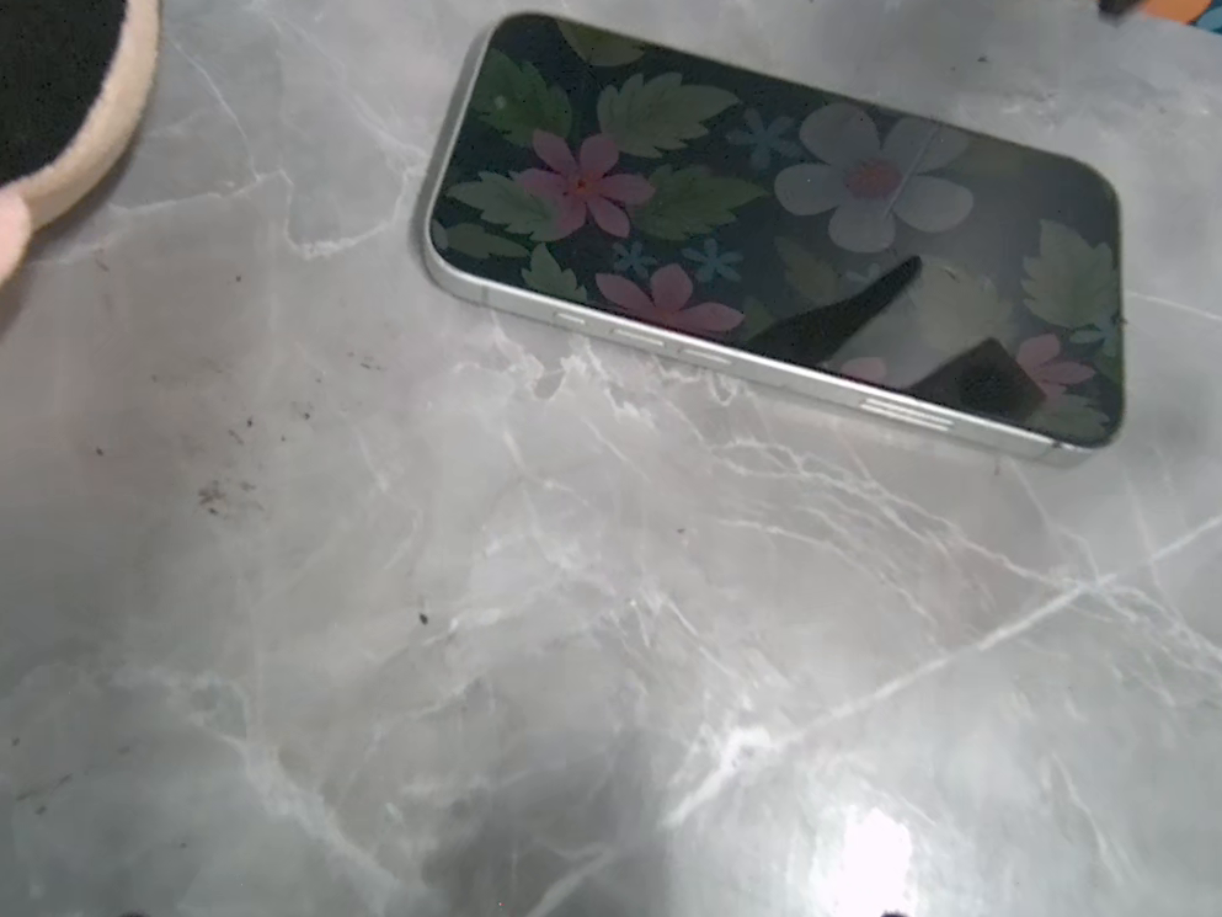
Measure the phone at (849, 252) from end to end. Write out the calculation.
True size ≈ 14.8 cm
Endpoints: (446, 138), (1122, 329)
Apparent size = √((1122 − 446)² + (329 − 138)²) = 702 px
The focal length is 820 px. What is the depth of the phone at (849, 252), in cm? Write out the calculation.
Depth = focal length × true size ÷ apparent size = 820 × 14.8 ÷ 702 = 17.3 cm
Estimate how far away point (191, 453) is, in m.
0.16
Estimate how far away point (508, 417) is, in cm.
16.5
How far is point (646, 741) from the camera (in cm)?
14.5
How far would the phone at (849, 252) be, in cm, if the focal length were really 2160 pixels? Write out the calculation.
Depth = focal length × true size ÷ apparent size = 2160 × 14.8 ÷ 702 = 45.5 cm
